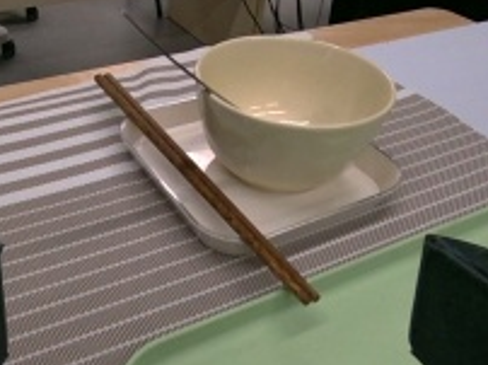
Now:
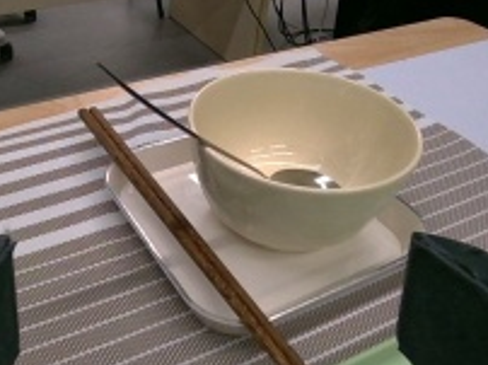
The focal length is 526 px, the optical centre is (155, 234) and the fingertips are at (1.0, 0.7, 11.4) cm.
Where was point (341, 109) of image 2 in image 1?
[326, 71]
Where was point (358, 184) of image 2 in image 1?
[343, 125]
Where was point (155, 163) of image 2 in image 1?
[164, 121]
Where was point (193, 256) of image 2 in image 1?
[199, 189]
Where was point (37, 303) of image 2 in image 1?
[63, 230]
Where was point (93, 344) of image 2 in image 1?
[113, 261]
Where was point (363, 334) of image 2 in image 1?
[347, 256]
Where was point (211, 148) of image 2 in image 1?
[215, 95]
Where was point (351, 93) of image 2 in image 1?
[335, 55]
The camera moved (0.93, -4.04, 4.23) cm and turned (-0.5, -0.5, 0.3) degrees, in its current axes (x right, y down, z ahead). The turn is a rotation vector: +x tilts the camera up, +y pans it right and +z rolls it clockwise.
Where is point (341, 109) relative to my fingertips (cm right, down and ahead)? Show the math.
Match in image 1: (326, 71)
Lens distortion: small
Corrected for the turn = (326, 71) rotated by (0.5, 0.5, -0.3) degrees = (331, 65)
Disparity in y = 65 - 109 = -44 px
Pixels from centre = 65 - 234 = -169 px
Depth = (focal length × move down - pixels from centre × move ahead) / disparity = (526 × (-4.04) - (-169) × 4.23) / (-44) = (-2125.04 - (-714.87)) / (-44) = -1410.17 / (-44) = 32.0 cm
Right of the camera = (x - centre x) × depth / focal length = (341 - 155) × 32.0 / 526 = 11.3 cm
Down from the camera = (y - centre y) × depth / focal length = (109 - 234) × 32.0 / 526 = -7.6 cm
From the fingertips = (right, down, depth) - fingertips = (11.3, -7.6, 32.0) - (1.0, 0.7, 11.4) = (10.3, -8.3, 20.6) cm
Would closing now pinch that exact spot? no
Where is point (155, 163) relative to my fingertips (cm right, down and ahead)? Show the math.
Match in image 1: (164, 121)
Lens distortion: small
Corrected for the turn = (164, 121) rotated by (0.5, 0.5, -0.3) degrees = (168, 116)
Disparity in y = 116 - 163 = -47 px
Pixels from centre = 116 - 234 = -118 px
Depth = (focal length × move down - pixels from centre × move ahead) / disparity = (526 × (-4.04) - (-118) × 4.23) / (-47) = (-2125.04 - (-499.14)) / (-47) = -1625.9 / (-47) = 34.6 cm
Right of the camera = (x - centre x) × depth / focal length = (155 - 155) × 34.6 / 526 = 0.0 cm
Down from the camera = (y - centre y) × depth / focal length = (163 - 234) × 34.6 / 526 = -4.7 cm
From the fingertips = (right, down, depth) - fingertips = (0.0, -4.7, 34.6) - (1.0, 0.7, 11.4) = (-1.0, -5.4, 23.2) cm
Would closing now pinch that exact spot? no
